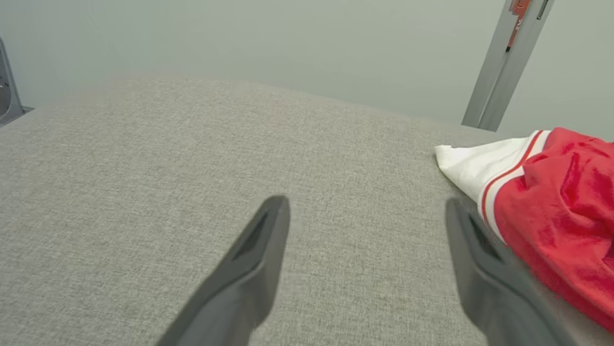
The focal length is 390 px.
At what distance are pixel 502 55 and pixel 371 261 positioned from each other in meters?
0.600

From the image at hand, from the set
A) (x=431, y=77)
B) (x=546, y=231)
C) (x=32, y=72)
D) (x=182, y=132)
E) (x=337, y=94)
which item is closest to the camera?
(x=546, y=231)

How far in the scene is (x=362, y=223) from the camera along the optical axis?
0.870 ft

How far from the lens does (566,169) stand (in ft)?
0.740

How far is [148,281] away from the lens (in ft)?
0.717

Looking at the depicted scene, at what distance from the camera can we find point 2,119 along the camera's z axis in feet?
2.995

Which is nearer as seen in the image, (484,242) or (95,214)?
(484,242)

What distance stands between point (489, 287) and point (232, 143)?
0.948ft

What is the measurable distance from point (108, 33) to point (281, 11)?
0.354m

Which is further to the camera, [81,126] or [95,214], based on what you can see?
[81,126]

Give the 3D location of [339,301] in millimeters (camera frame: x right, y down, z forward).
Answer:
(19, 72, 214)

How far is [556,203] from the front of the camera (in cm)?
21.5

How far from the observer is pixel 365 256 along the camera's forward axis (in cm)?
24.1

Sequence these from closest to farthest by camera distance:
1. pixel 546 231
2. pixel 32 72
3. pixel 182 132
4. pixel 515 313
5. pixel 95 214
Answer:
pixel 515 313 → pixel 546 231 → pixel 95 214 → pixel 182 132 → pixel 32 72

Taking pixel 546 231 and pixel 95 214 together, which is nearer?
pixel 546 231

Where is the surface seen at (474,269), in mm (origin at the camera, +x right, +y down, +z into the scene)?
(35, 20, 75)

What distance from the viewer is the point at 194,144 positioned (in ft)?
1.098

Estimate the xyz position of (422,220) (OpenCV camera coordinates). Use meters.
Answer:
(0.085, 0.035, 0.274)

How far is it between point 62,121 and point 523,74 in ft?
2.317

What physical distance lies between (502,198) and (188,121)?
0.900 ft

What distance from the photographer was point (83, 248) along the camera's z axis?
9.24 inches

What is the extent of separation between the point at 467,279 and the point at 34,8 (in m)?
0.983

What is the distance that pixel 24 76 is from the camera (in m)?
0.899
